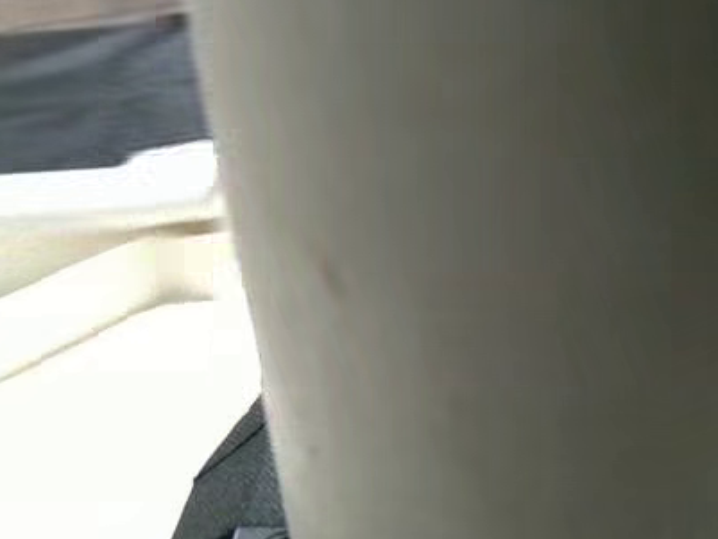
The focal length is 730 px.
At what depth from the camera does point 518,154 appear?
4.3 centimetres

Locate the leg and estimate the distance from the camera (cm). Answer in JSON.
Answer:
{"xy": [586, 172], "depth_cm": 4.2}

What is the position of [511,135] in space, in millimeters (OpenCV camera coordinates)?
(9, -8, 43)

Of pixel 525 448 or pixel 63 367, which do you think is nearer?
pixel 525 448

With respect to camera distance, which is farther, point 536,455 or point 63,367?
point 63,367

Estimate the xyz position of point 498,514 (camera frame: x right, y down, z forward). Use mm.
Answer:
(11, 19, 55)

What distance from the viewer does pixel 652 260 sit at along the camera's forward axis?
0.142ft

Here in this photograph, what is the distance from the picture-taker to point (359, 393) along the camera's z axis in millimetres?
55

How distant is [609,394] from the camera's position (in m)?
0.047

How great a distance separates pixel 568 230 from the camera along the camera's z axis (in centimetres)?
4.4

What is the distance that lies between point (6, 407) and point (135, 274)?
0.216ft

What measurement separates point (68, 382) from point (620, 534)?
0.252m

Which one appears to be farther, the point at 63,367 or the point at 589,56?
the point at 63,367

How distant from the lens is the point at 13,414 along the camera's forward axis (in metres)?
0.262

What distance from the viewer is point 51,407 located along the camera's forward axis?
0.866 ft

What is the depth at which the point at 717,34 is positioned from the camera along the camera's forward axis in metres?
0.039
